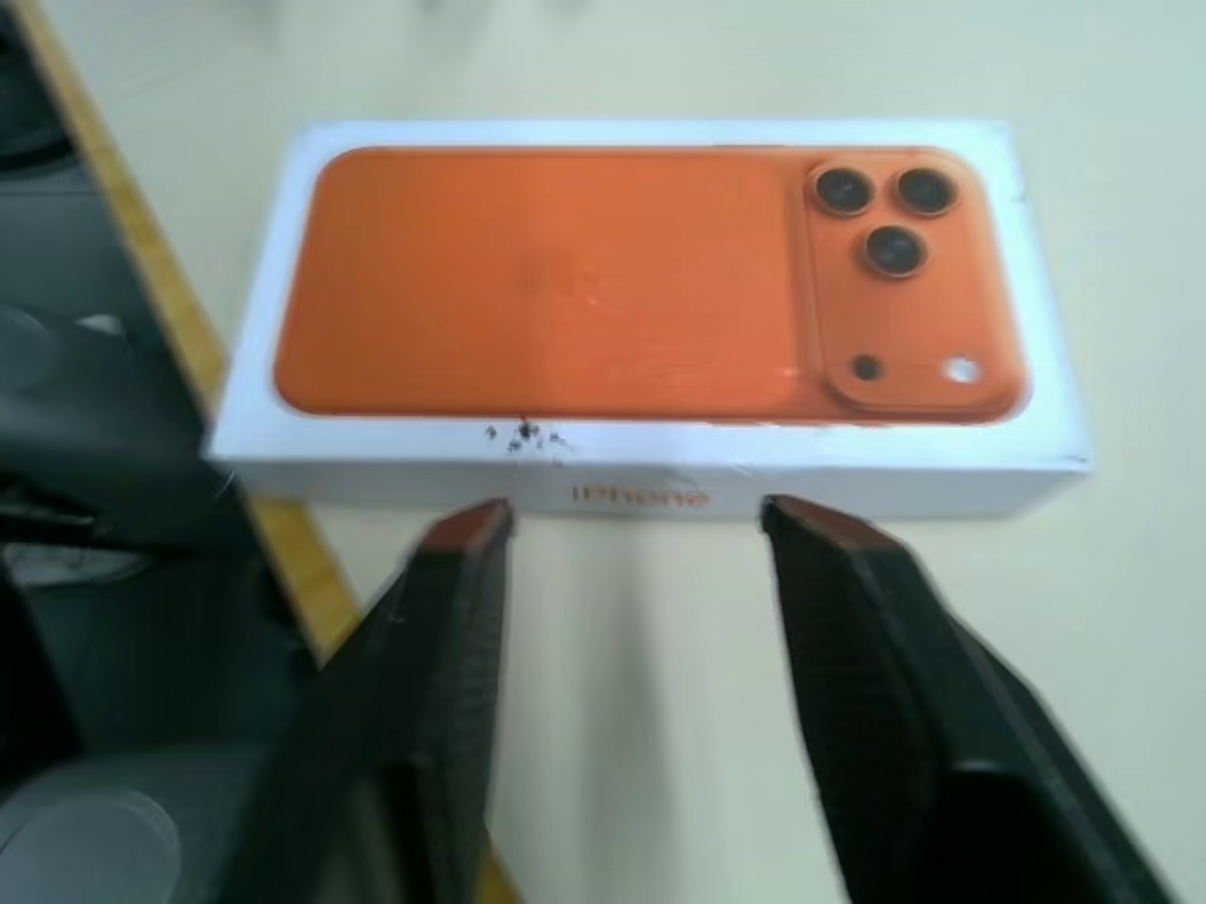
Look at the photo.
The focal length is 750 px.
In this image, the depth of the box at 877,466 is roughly 14 centimeters.
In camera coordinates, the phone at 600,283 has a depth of 16 centimeters.
